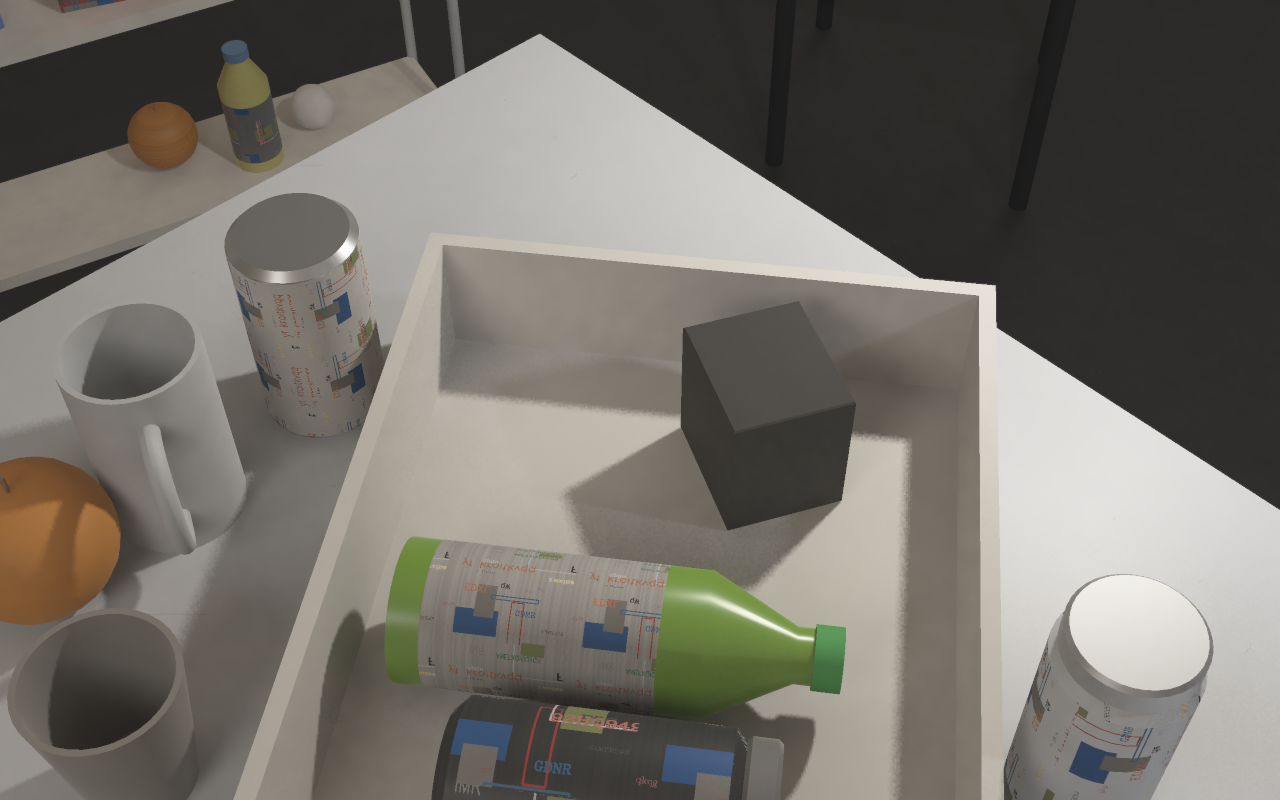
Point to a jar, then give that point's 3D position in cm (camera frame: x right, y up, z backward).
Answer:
[1110,693], at (17.7, -11.1, -58.2)

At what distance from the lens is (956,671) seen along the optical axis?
0.728m

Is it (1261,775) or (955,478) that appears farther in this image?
(955,478)

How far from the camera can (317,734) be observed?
68.4 cm

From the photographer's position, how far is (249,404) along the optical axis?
2.783ft

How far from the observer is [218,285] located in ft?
2.991

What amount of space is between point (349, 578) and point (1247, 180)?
203.6cm

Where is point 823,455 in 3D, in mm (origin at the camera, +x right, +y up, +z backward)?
(91, -27, -763)

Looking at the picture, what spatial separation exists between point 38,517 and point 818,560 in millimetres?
372

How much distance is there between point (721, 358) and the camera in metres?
0.760

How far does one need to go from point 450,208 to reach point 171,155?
3.493ft

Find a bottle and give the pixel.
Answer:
(593, 632)

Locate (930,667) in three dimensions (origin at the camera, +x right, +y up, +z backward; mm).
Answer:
(137, -127, -731)

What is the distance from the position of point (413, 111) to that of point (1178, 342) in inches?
57.19

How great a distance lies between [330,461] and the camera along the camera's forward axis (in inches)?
32.32

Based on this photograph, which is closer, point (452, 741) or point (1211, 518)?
point (452, 741)

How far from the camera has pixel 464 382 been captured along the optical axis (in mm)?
855

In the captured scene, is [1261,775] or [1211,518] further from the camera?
[1211,518]

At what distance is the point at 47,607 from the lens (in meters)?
0.718
